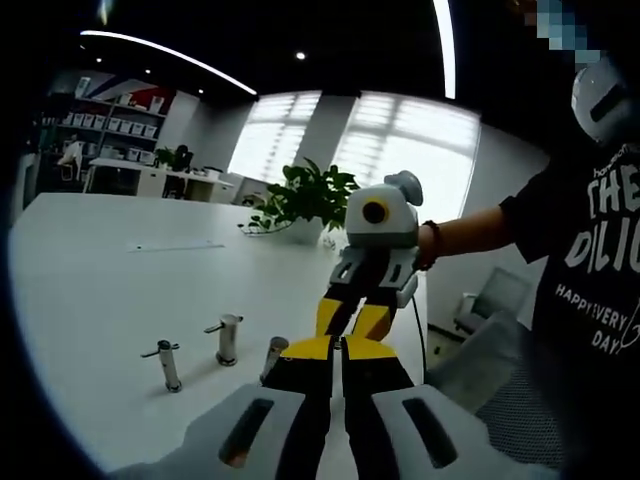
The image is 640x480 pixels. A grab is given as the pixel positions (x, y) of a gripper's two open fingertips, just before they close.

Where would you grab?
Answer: [[202, 332], [250, 349]]

